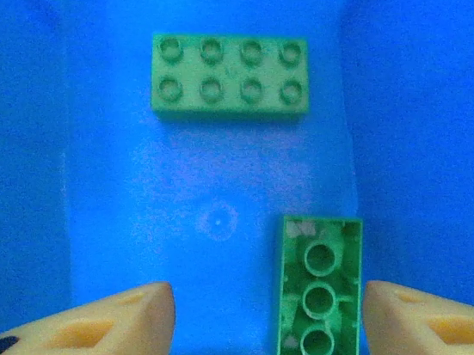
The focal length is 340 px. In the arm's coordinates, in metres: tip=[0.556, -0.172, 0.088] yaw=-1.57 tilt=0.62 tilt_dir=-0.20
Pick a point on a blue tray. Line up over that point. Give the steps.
Blue tray: pixel (425, 94)
Spot straight below the gripper: (249, 272)
Gap right in the picture: about 0.048 m
Gap up in the picture: about 0.059 m
Picture right, in the arm's axes = (cos(yaw), sin(yaw)) = (cos(-1.57), sin(-1.57)) = (0.001, -1.000)
Picture up, in the arm's axes = (-sin(yaw), cos(yaw)) = (1.000, 0.001)
Move = gap right * picture right + gap up * picture up = 0.048 * (0.001, -1.000) + 0.059 * (1.000, 0.001) = (0.059, -0.048) m
Goal = tip + move = (0.556, -0.172) + (0.059, -0.048) = (0.615, -0.220) m
Distance to move = sqrt(0.059^2 + (-0.048)^2) = 0.076 m
Lined up before moving (within 0.02 m)? 0.076 >= 0.02, so no
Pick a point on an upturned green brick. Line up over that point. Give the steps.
Upturned green brick: pixel (319, 309)
Spot straight below the gripper: (249, 272)
Gap right in the picture: about 0.025 m
Gap up in the picture: about -0.012 m
Picture right, in the arm's axes = (cos(yaw), sin(yaw)) = (cos(-1.57), sin(-1.57)) = (0.001, -1.000)
Picture up, in the arm's axes = (-sin(yaw), cos(yaw)) = (1.000, 0.001)
Move = gap right * picture right + gap up * picture up = 0.025 * (0.001, -1.000) + (-0.012) * (1.000, 0.001) = (-0.012, -0.025) m
Goal = tip + move = (0.556, -0.172) + (-0.012, -0.025) = (0.544, -0.197) m
Distance to move = sqrt((-0.012)^2 + (-0.025)^2) = 0.028 m
Lined up before moving (within 0.02 m)? 0.028 >= 0.02, so no
